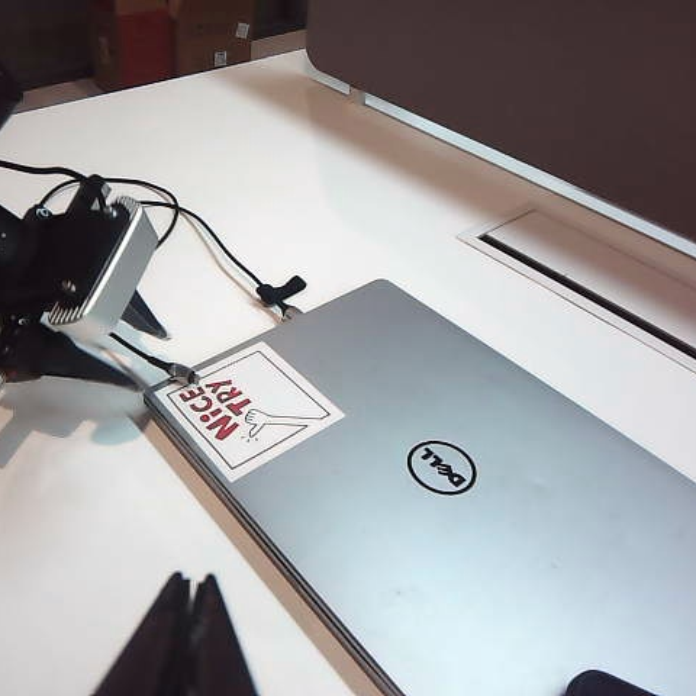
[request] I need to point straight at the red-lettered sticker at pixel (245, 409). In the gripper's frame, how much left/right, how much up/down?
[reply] Left: 0.5 centimeters, then down: 17.6 centimeters.
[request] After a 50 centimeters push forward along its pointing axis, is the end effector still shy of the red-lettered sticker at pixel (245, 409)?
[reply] Nope.
